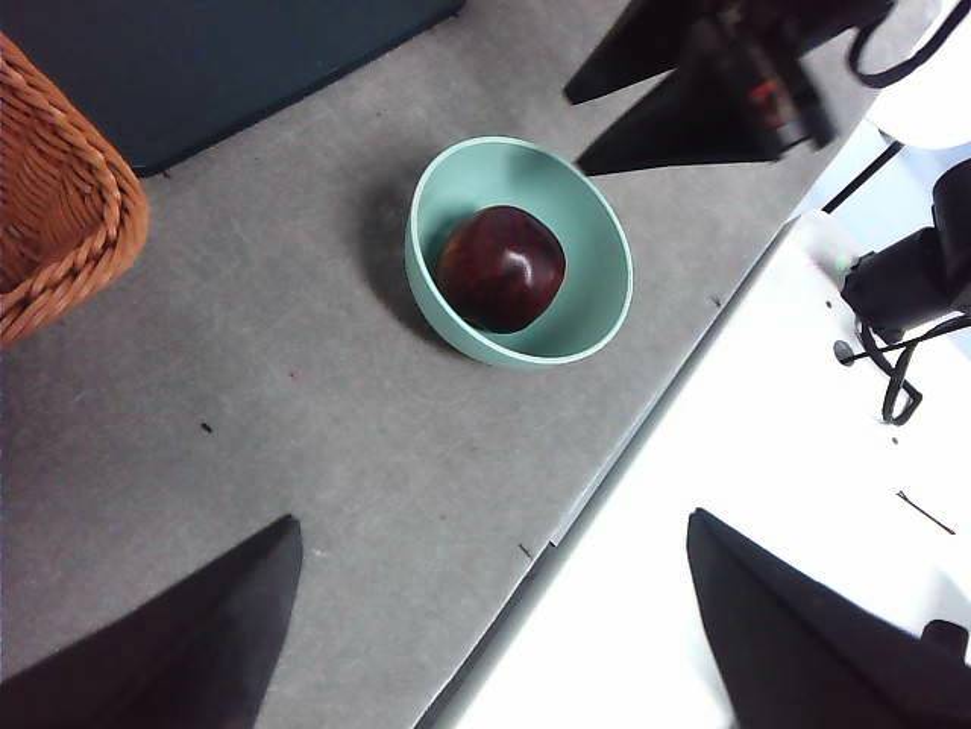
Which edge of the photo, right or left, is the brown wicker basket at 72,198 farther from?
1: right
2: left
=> 1: right
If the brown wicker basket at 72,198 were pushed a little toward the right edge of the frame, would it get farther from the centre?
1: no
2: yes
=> 1: no
